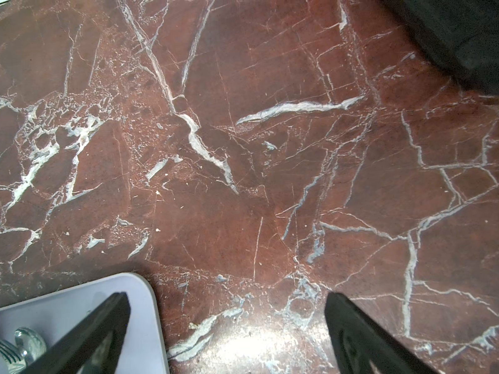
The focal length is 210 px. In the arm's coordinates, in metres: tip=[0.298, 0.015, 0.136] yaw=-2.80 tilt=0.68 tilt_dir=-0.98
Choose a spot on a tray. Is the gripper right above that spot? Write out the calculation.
Tray: pixel (50, 313)
Spot straight below the gripper: (251, 261)
Offset right in the image ≈ -0.241 m
Offset up in the image ≈ -0.064 m
Image right, in the arm's axes = (cos(yaw), sin(yaw)) = (cos(-2.80), sin(-2.80)) = (-0.942, -0.335)
Image up, in the arm's axes = (-sin(yaw), cos(yaw)) = (0.335, -0.942)
Move = offset right × image right + offset up × image up = -0.241 × (-0.942, -0.335) + (-0.064) × (0.335, -0.942) = (0.206, 0.141) m
New position = tip + move = (0.298, 0.015) + (0.206, 0.141) = (0.504, 0.156) m
Length of the move = √(0.206² + 0.141²) = 0.250 m
Lined up (within 0.02 m)? 0.250 ≥ 0.02, so no
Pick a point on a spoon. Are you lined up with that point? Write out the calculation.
Spoon: pixel (31, 346)
Spot straight below the gripper: (251, 261)
Offset right in the image ≈ -0.251 m
Offset up in the image ≈ -0.093 m
Image right, in the arm's axes = (cos(yaw), sin(yaw)) = (cos(-2.80), sin(-2.80)) = (-0.942, -0.335)
Image up, in the arm's axes = (-sin(yaw), cos(yaw)) = (0.335, -0.942)
Move = offset right × image right + offset up × image up = -0.251 × (-0.942, -0.335) + (-0.093) × (0.335, -0.942) = (0.205, 0.172) m
New position = tip + move = (0.298, 0.015) + (0.205, 0.172) = (0.503, 0.187) m
Length of the move = √(0.205² + 0.172²) = 0.268 m
Lined up (within 0.02 m)? 0.268 ≥ 0.02, so no
